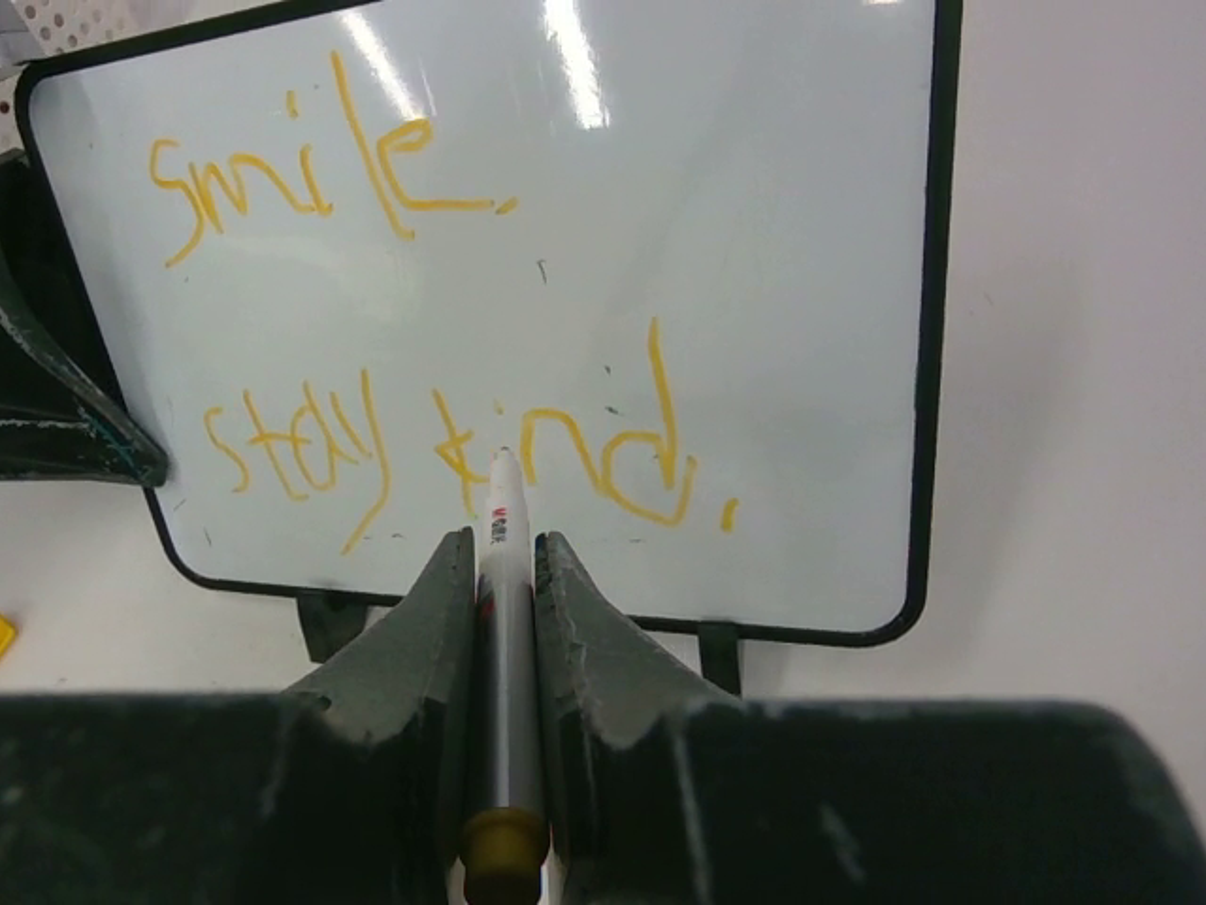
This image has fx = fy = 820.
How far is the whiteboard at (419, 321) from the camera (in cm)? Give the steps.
Real size ≈ 30.1 cm
Edge pixels: (98, 321), (939, 321)
Apparent size = 939 − 98 = 841 px
Depth = focal length × real size / apparent size = 820 × 30.1 / 841 = 29.3 cm
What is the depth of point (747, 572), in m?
0.303
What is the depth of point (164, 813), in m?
0.031
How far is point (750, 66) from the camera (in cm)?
23.9
